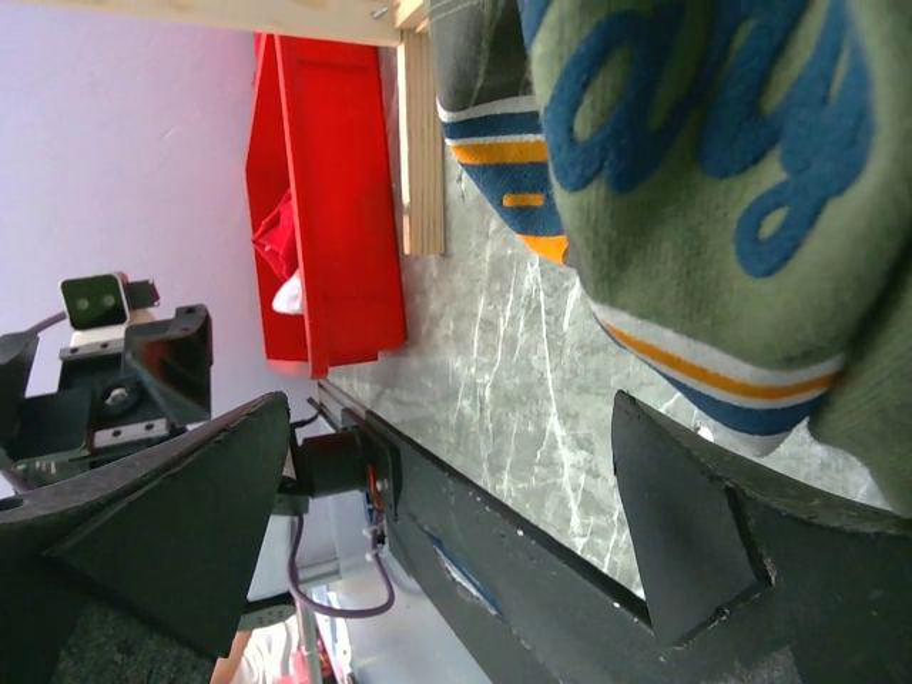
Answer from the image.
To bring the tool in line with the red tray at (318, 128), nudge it left.
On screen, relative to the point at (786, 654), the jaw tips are higher.
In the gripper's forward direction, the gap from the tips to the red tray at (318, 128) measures 29.9cm.
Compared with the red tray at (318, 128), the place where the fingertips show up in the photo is lower.
